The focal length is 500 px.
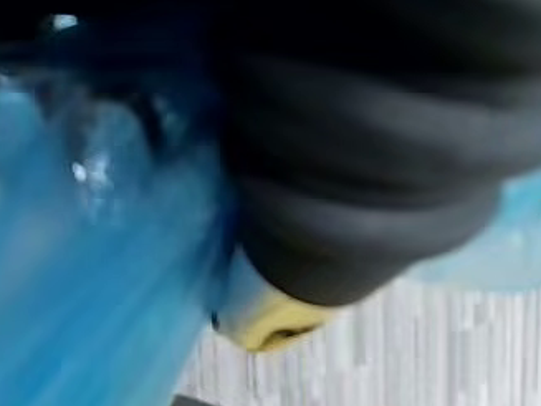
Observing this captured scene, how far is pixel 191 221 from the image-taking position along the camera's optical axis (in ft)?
0.284

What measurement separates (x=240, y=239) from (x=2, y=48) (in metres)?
0.053

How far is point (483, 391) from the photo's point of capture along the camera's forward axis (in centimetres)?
128.8

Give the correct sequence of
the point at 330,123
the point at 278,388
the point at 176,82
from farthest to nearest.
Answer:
the point at 278,388, the point at 176,82, the point at 330,123

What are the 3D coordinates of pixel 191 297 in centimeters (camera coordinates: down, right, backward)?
(1.8, -1.5, -9.3)

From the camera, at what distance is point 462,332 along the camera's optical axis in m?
1.224

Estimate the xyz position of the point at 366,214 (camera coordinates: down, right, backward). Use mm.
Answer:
(2, 11, -65)

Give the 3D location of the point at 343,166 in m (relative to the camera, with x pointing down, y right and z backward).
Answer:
(-0.004, 0.008, -0.061)

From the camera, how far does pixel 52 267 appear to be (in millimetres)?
88

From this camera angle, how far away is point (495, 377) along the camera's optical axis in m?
1.330

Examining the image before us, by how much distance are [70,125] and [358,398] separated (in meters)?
0.979

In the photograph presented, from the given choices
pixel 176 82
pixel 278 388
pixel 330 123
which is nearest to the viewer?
pixel 330 123

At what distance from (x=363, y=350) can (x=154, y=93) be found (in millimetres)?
964

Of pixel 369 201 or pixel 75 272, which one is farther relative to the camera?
pixel 75 272

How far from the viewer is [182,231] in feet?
0.286

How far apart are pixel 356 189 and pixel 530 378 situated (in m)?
1.644

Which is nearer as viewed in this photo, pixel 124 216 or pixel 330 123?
pixel 330 123

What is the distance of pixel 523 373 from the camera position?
143.6 centimetres

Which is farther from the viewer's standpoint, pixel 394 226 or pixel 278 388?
pixel 278 388

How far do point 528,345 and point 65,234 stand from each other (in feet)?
5.251

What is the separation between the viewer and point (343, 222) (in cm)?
6.6

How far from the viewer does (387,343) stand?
40.42 inches
